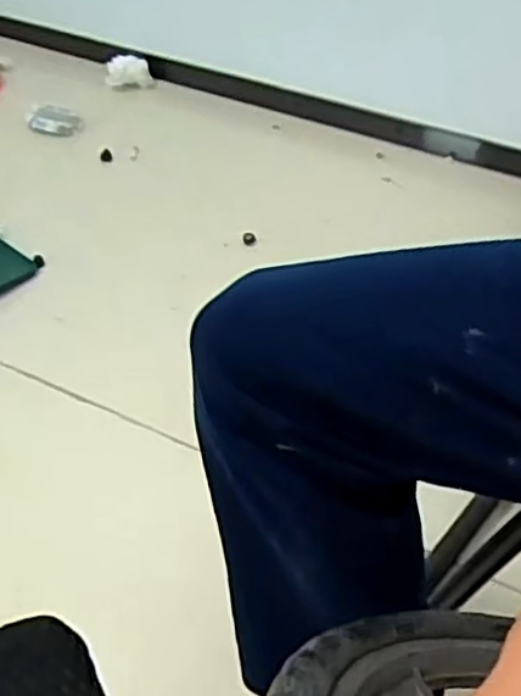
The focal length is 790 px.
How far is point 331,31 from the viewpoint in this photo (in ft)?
5.159

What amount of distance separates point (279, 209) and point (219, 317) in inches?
40.69

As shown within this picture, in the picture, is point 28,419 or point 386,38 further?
point 386,38

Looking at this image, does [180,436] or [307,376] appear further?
[180,436]

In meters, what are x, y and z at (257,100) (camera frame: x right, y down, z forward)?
(-0.007, -0.465, 1.504)

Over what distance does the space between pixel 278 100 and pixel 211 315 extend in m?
1.075

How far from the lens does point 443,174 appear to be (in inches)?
55.54

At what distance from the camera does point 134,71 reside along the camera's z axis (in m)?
1.513

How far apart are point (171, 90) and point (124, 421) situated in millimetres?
784

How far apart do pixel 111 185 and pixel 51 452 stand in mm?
579

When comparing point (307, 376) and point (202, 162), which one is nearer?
point (307, 376)

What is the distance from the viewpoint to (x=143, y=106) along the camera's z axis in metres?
1.484

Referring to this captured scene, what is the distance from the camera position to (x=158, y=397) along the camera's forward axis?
3.359ft

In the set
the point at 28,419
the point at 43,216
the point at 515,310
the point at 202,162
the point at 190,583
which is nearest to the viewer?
the point at 515,310

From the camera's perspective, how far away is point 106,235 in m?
1.219

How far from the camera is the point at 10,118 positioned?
4.648ft

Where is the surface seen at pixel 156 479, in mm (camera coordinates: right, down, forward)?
(-127, 160, 952)

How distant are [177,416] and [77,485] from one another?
0.491 ft

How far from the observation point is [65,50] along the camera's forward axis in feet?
5.242

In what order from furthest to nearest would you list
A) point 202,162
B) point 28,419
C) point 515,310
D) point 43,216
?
1. point 202,162
2. point 43,216
3. point 28,419
4. point 515,310

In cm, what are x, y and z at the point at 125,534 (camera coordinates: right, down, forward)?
(-15.9, 22.1, 92.4)

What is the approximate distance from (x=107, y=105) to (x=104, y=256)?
16.24 inches

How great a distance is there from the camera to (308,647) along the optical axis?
422 mm
